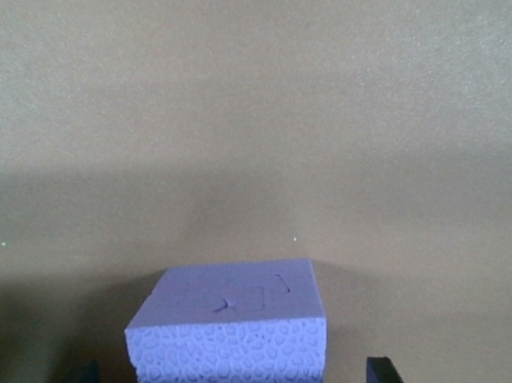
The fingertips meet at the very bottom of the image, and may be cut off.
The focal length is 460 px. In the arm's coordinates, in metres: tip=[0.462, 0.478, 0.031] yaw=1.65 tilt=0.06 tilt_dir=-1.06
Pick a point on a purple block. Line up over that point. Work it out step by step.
Purple block: at (232, 382)
Spot straight below the gripper: (233, 367)
Offset right in the picture ≈ 0.004 m
Offset up in the picture ≈ 0.013 m, after correcting for the viewing angle (in raw pixels, the point is below the landing spot)
Picture right, in the arm's axes = (cos(yaw), sin(yaw)) = (cos(1.65), sin(1.65)) = (-0.079, 0.997)
Picture up, in the arm's axes = (-sin(yaw), cos(yaw)) = (-0.997, -0.079)
Move = offset right × picture right + offset up × picture up = 0.004 × (-0.079, 0.997) + 0.013 × (-0.997, -0.079) = (-0.013, 0.003) m
Goal = tip + move = (0.462, 0.478) + (-0.013, 0.003) = (0.449, 0.481) m
Length of the move = √((-0.013)² + 0.003²) = 0.013 m
Lined up already (within 0.02 m)? 0.013 < 0.02, so yes
